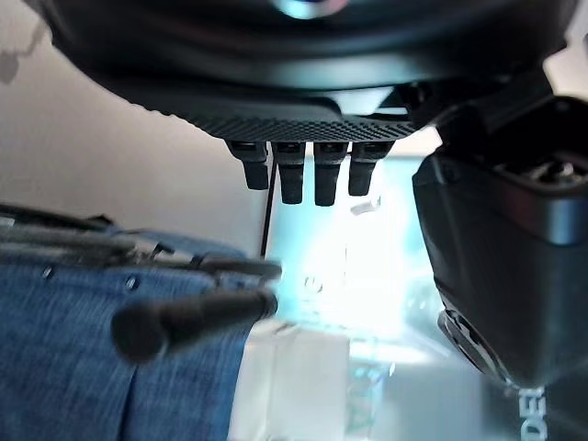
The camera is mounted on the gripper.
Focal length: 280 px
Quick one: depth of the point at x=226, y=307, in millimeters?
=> 67
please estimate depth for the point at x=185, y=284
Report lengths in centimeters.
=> 18.4
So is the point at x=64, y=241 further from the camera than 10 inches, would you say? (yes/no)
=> no
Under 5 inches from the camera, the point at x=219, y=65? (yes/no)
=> yes
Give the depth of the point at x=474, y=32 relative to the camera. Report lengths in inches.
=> 1.9
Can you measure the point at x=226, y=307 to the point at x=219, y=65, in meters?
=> 0.052
